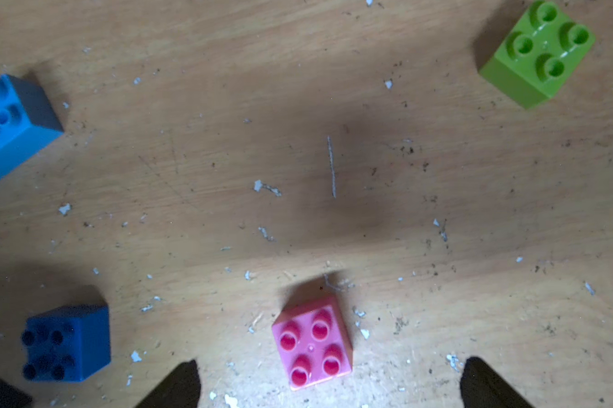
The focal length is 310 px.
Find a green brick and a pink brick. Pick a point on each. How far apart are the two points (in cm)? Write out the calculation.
Green brick: pixel (537, 57), depth ≈ 13.8 cm
Pink brick: pixel (309, 328), depth ≈ 14.6 cm
Offset in the image plane ≈ 15.6 cm
Depth offset = 14.6 − 13.8 = 0.8 cm
Straight-line distance = √(offset in the image plane² + depth offset²) = √(15.6² + 0.8²) = 15.6 cm
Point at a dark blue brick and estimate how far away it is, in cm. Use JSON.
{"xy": [65, 338], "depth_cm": 15.9}
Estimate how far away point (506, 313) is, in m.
0.156
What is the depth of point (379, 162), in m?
0.163
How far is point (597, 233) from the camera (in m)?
0.152
